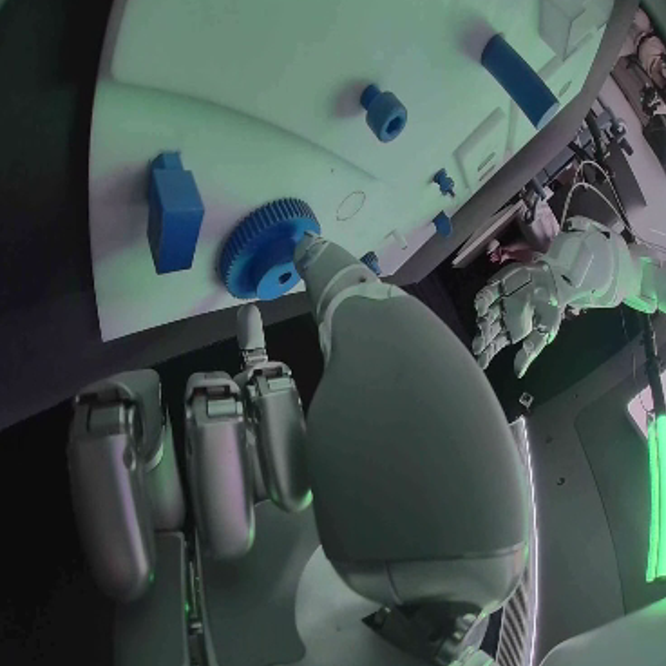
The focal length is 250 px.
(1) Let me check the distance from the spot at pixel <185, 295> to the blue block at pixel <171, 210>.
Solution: about 9 cm
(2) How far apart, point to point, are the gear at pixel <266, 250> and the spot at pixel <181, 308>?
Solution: about 7 cm
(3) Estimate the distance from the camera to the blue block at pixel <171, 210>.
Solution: about 5 cm
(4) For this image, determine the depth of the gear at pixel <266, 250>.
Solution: about 12 cm
